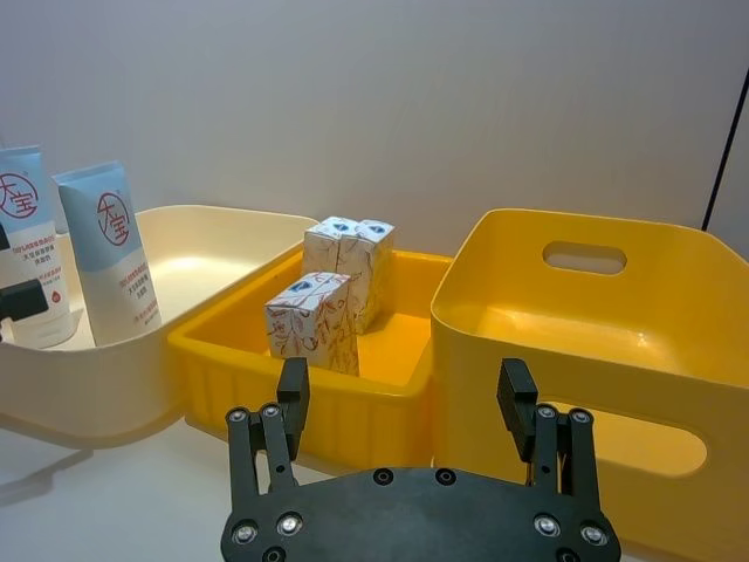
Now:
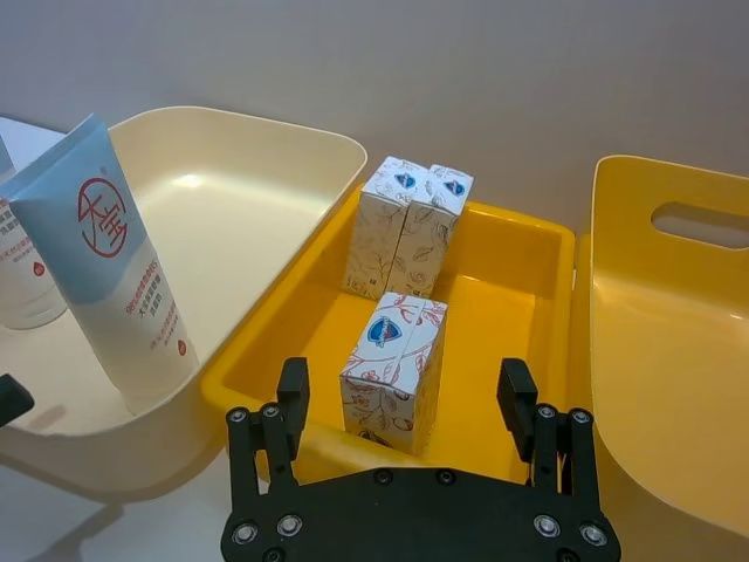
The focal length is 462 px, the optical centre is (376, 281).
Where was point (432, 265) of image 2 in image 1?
[362, 288]
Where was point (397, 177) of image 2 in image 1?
[334, 225]
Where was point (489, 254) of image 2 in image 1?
[417, 291]
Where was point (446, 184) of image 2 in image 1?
[370, 227]
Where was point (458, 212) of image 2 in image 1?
[376, 241]
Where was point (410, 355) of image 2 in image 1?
[315, 294]
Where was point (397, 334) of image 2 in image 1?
[308, 287]
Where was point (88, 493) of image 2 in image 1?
[66, 443]
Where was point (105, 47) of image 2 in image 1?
[132, 169]
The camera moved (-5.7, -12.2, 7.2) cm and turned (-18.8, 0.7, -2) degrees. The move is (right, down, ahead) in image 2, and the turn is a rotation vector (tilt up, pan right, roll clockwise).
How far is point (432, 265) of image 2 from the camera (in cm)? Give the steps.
Same point in image 1: (362, 288)
Lens distortion: small
Without the rotation = (362, 288) rotated by (18.8, -0.7, 2) degrees = (358, 131)
Parallax in y = 131 - 265 = -134 px
Pixels from centre = 131 - 281 = -150 px
Depth = (focal length * move down - pixels from centre * move ahead) / parallax = (462 * (-12.2) - (-150) * 7.2) / (-134) = (-5636.4 - (-1080)) / (-134) = -4556.4 / (-134) = 34.0 cm
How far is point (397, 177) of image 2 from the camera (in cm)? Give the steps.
Same point in image 1: (334, 225)
Lens distortion: small
Without the rotation = (334, 225) rotated by (18.8, -0.7, 2) degrees = (329, 57)
Parallax in y = 57 - 177 = -120 px
Pixels from centre = 57 - 281 = -224 px
Depth = (focal length * move down - pixels from centre * move ahead) / parallax = (462 * (-12.2) - (-224) * 7.2) / (-120) = (-5636.4 - (-1612.8)) / (-120) = -4023.6 / (-120) = 33.5 cm
